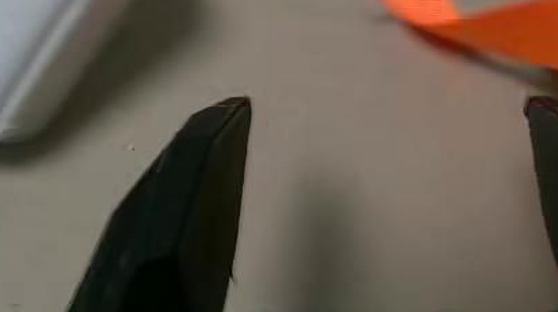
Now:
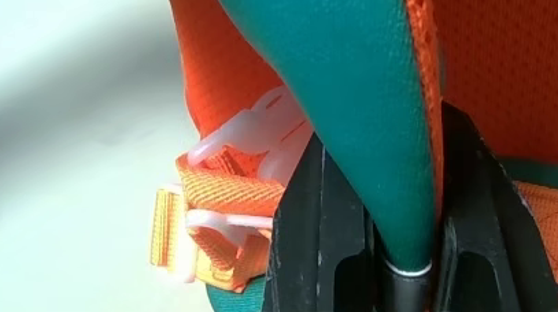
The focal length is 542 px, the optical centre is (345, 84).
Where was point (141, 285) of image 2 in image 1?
out of view
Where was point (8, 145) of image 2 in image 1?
out of view
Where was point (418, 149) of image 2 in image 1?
moved
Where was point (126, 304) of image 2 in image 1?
out of view
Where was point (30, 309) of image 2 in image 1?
out of view
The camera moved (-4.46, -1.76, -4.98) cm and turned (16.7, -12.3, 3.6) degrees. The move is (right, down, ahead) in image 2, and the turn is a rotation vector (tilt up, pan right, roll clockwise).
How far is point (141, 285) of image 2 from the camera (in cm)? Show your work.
Match in image 1: out of view, so can't triangulate
Depth ~ 24.2 cm
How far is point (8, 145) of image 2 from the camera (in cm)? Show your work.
Match in image 1: out of view, so can't triangulate
Depth ~ 33.8 cm
